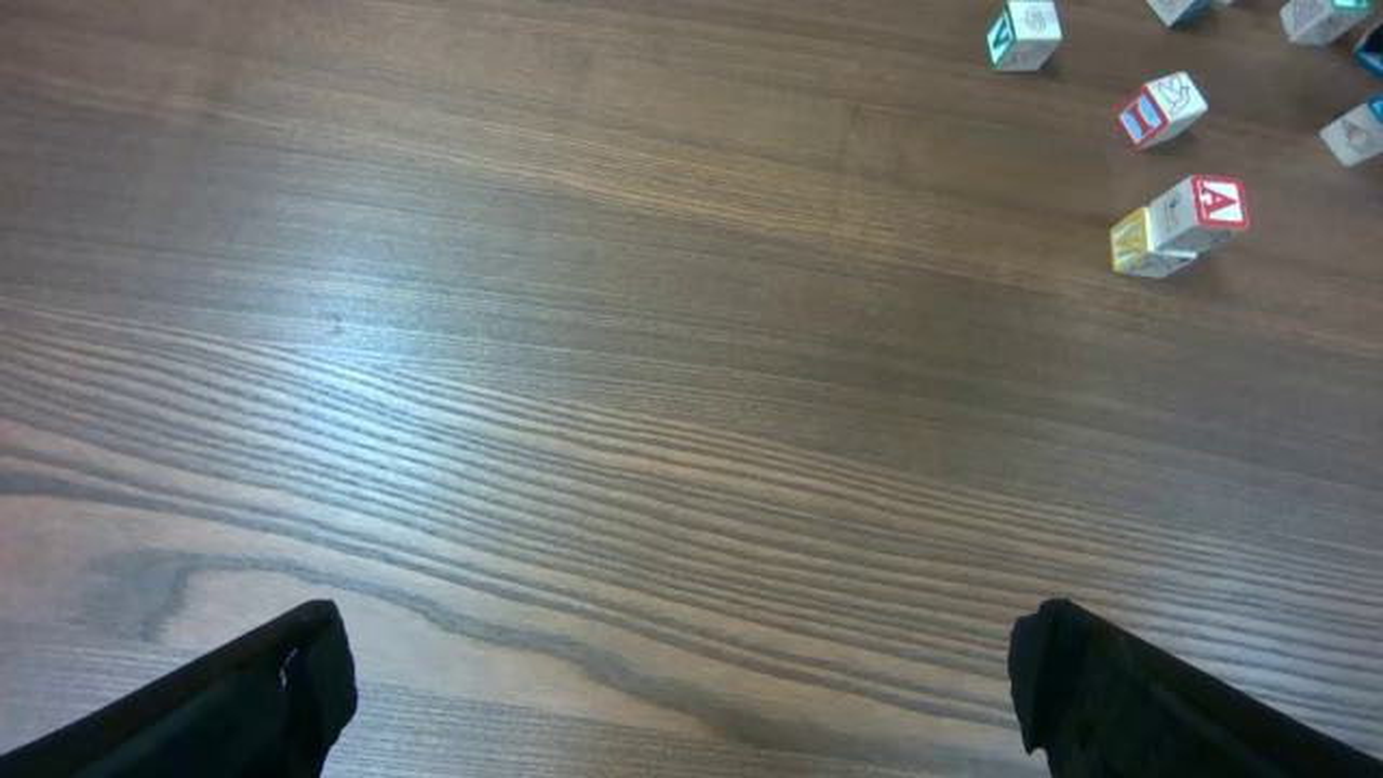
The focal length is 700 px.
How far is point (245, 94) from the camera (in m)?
0.40
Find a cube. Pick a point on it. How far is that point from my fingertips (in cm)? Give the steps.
Where the fingertips would meet: pixel (686, 638), depth ≈ 9.5 cm
Cube: pixel (1025, 33), depth ≈ 42.7 cm
Ahead = object depth - fingertip depth = 42.7 - 9.5 = 33.2 cm
Right of the fingertips ≈ 20.5 cm
Down from the fingertips ≈ -25.3 cm
Total distance = √(ahead² + right² + down²) = √(33.2² + 20.5² + (-25.3)²) = 46.5 cm
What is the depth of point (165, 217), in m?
0.38
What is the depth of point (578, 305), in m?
0.39
